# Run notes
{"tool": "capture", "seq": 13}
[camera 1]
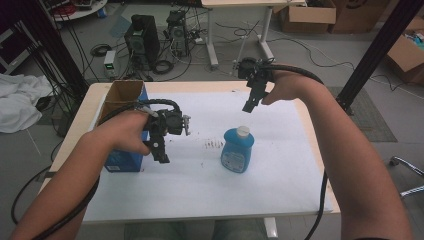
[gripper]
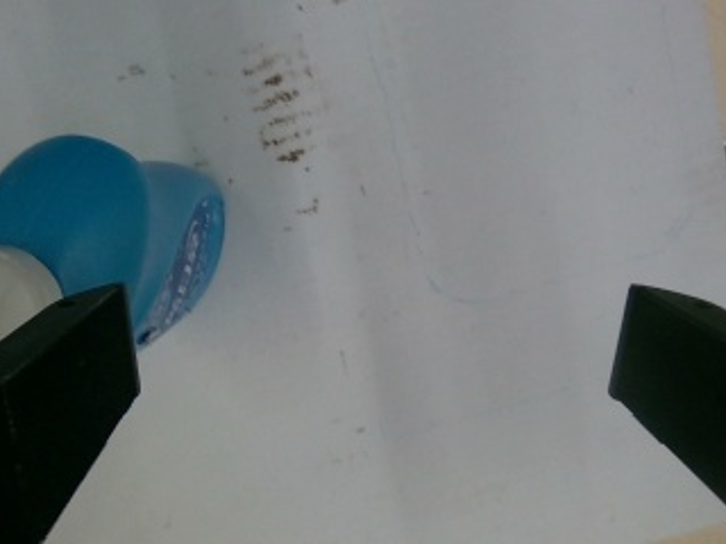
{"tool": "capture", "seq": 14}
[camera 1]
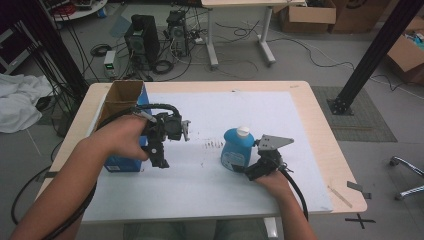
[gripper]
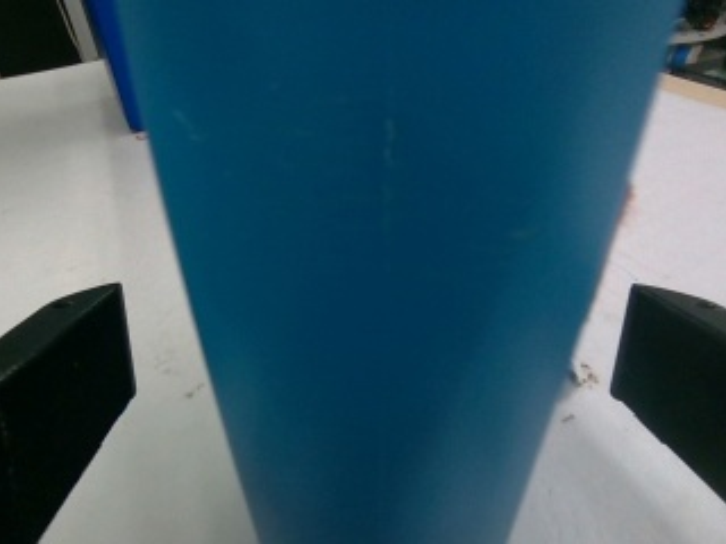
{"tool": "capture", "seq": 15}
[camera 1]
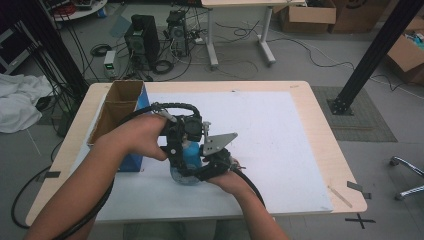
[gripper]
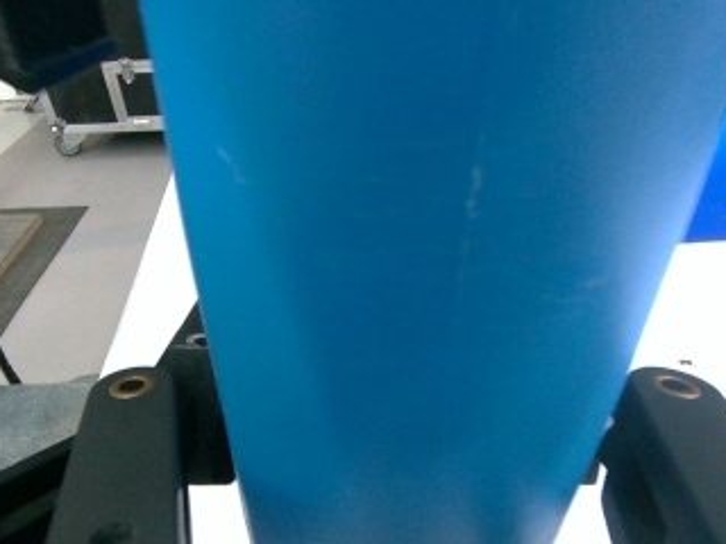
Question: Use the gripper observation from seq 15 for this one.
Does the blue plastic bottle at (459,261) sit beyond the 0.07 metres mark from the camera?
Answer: no

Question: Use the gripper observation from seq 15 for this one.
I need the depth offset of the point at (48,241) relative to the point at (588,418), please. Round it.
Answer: The point at (48,241) is farther by 1.33 metres.

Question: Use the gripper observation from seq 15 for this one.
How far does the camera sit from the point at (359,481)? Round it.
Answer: It's 0.06 metres away.

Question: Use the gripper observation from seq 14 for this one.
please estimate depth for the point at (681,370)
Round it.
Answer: The point at (681,370) sits about 0.08 metres away.

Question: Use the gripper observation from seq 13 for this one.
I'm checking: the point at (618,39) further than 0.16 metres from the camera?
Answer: yes

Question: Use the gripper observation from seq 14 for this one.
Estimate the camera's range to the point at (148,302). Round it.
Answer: Approximately 0.20 metres.

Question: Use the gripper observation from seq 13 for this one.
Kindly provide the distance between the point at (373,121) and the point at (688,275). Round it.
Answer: Looks like 0.23 metres.

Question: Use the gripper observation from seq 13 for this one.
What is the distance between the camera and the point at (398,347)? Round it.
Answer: 0.32 metres.

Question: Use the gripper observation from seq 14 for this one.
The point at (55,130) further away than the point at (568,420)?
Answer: yes

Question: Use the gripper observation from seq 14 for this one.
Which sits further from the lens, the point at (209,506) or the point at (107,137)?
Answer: Farther: the point at (107,137)

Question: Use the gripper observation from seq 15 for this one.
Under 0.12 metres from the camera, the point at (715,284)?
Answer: no

